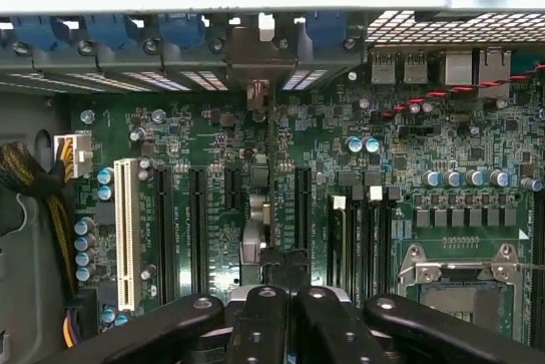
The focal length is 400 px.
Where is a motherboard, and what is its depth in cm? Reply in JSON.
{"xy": [409, 202], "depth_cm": 23.5}
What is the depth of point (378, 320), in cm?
9.7
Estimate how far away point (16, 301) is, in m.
0.191
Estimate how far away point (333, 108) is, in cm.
23.3
